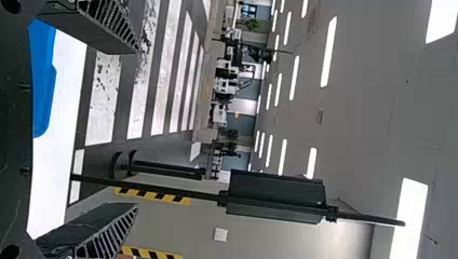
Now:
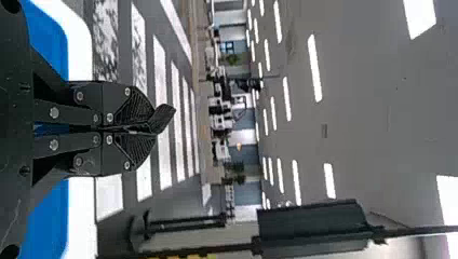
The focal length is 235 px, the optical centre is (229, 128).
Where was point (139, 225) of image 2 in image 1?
[124, 160]
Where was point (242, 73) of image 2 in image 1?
[258, 42]
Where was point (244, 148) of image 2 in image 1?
[242, 117]
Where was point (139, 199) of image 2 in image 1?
[128, 137]
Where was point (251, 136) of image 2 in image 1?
[251, 107]
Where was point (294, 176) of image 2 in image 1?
[281, 154]
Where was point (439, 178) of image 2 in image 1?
[404, 180]
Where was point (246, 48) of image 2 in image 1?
[269, 16]
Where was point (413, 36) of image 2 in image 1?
[428, 40]
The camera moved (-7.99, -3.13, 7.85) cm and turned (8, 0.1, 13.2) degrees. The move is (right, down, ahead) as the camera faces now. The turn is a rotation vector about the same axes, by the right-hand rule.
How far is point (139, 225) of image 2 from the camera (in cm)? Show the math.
Match in image 1: (124, 160)
Lens distortion: small
With the camera's turn undone = (124, 160) rotated by (-8, -0.1, -13.2) degrees = (134, 218)
Disparity in y = 218 − 225 = -7 px, too small to triangulate
Estimated depth ≈ 226.5 cm
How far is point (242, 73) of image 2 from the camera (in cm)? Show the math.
Match in image 1: (258, 42)
Lens distortion: small
With the camera's turn undone = (258, 42) rotated by (-8, -0.1, -13.2) degrees = (241, 73)
Disparity in x = 241 − 242 = -1 px, too small to triangulate
Estimated depth ≈ 1219.3 cm
